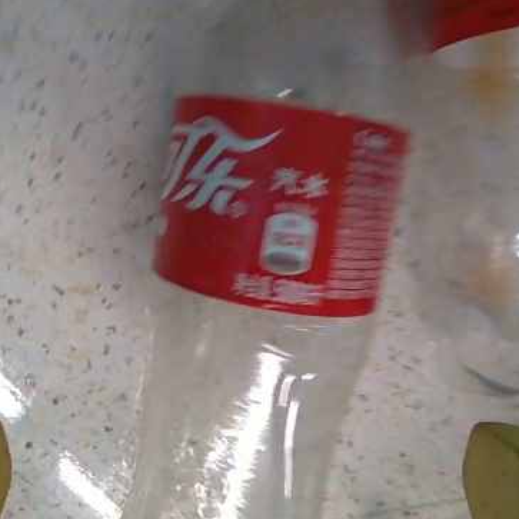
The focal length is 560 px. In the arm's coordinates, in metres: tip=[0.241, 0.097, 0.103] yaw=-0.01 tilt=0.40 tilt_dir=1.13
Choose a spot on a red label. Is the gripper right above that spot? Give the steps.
Red label: pixel (279, 205)
Going straight down, the gripper lands at: (188, 319)
Gap right in the picture ≈ 0.015 m
Gap up in the picture ≈ 0.039 m
Picture right, in the arm's axes = (cos(yaw), sin(yaw)) = (cos(-0.01), sin(-0.01)) = (1.000, -0.010)
Picture up, in the arm's axes = (-sin(yaw), cos(yaw)) = (0.010, 1.000)
Move = gap right × picture right + gap up × picture up = 0.015 × (1.000, -0.010) + 0.039 × (0.010, 1.000) = (0.015, 0.039) m
Goal = tip + move = (0.241, 0.097) + (0.015, 0.039) = (0.256, 0.136) m
Distance to move = √(0.015² + 0.039²) = 0.042 m
Lined up (within 0.02 m)? 0.042 ≥ 0.02, so no
